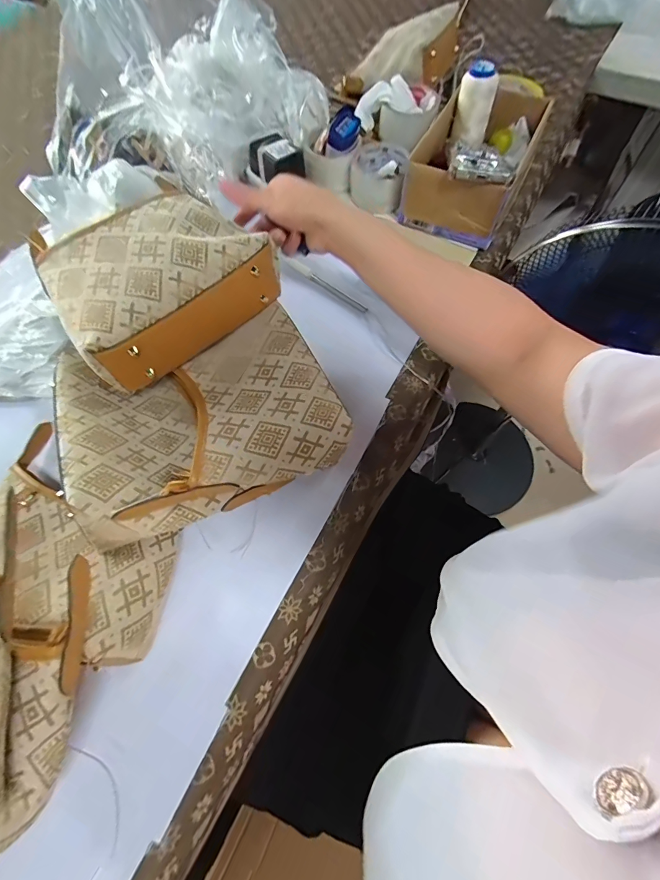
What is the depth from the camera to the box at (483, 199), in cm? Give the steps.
Edges: (499, 85), (443, 235)
True size across the view ≈ 23.6 cm
Apparent size = sqrt((499 - 443)^2 + (235 - 85)^2) = 160 px
Focal length ≈ 390 px
Depth = focal length * true size / apparent size = 390 * 23.6 / 160 = 57.5 cm
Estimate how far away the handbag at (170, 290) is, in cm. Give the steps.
Edges: (66, 335), (266, 234)
True size across the view ≈ 22.2 cm
Apparent size = sqrt((266 - 66)^2 + (335 - 234)^2) = 224 px
Depth = focal length * true size / apparent size = 390 * 22.2 / 224 = 38.7 cm
